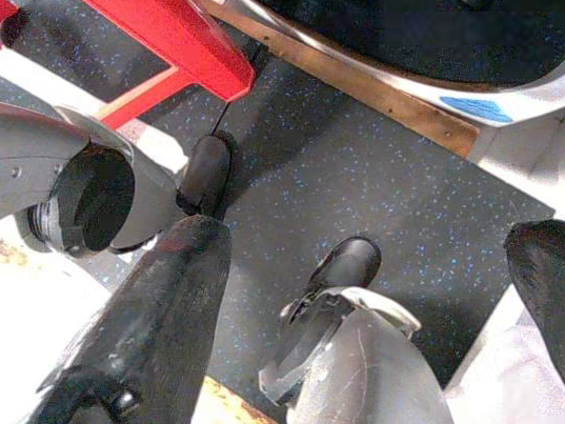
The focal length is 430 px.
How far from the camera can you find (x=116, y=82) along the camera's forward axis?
0.657 metres

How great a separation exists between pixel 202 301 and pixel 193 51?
45.7 centimetres

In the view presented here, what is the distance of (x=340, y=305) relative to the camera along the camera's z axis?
0.932 ft

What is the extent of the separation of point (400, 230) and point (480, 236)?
0.110 m

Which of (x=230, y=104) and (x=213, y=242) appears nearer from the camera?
(x=213, y=242)

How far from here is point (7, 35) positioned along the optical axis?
692 millimetres

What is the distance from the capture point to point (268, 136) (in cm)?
62.2

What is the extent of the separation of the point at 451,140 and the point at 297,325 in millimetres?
463

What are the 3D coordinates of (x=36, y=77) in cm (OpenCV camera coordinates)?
(-39.3, -21.6, 68.2)

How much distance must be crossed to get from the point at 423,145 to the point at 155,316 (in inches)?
22.70

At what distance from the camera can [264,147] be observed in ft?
2.046

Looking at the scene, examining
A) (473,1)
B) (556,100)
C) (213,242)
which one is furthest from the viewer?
(473,1)

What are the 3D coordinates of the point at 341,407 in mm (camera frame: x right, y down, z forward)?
(25, 81, 177)

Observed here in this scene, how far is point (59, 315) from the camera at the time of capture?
29.35 inches

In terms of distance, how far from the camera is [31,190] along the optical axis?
0.246m

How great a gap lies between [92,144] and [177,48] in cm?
21.5

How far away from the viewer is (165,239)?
0.264ft

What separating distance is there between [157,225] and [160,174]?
5.4cm

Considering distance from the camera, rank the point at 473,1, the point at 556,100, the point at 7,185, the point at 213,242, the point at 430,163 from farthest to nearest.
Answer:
the point at 430,163 > the point at 473,1 > the point at 556,100 > the point at 7,185 > the point at 213,242

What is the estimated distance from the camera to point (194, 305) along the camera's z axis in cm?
7.2

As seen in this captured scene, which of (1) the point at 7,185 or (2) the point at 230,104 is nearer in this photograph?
(1) the point at 7,185

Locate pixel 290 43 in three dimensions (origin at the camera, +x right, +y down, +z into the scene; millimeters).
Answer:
(14, -269, 663)

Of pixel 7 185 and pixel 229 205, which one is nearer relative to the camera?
pixel 7 185
